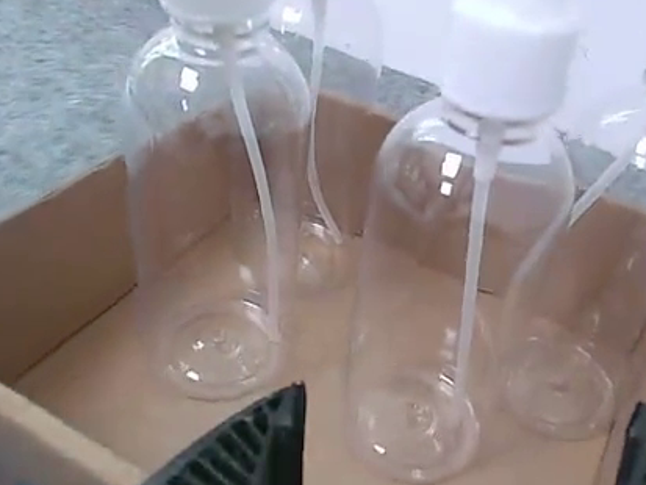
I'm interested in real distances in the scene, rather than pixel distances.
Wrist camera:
point-to-point distance the point at <224, 348>–the point at <332, 150> ... 0.074 meters
camera range to the point at <224, 348> ... 0.220 meters
nearest pick (the point at <463, 72>, the point at <416, 359>) ... the point at <463, 72>
